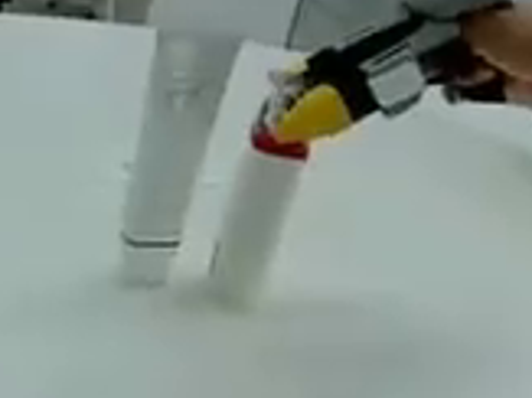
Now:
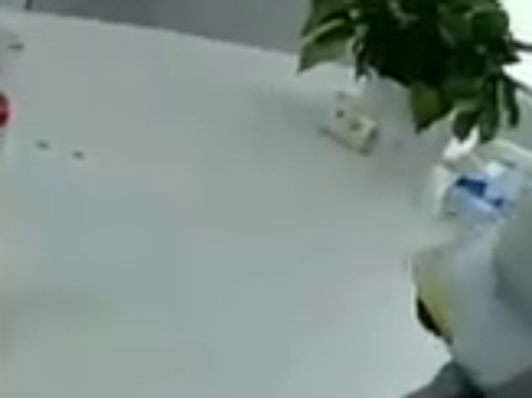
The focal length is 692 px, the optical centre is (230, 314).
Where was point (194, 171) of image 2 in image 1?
[432, 208]
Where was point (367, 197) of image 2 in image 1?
out of view
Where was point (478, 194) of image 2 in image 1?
out of view
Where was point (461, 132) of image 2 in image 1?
out of view
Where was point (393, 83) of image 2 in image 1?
out of view
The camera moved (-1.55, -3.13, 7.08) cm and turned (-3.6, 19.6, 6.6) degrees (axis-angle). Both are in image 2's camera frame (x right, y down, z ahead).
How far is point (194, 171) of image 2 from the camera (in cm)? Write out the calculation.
Same point in image 1: (432, 208)
Lens distortion: too large to triangulate
Estimated depth ≈ 72.0 cm
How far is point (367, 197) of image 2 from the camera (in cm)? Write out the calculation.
Same point in image 1: out of view, so can't triangulate
Estimated depth ≈ 87.4 cm
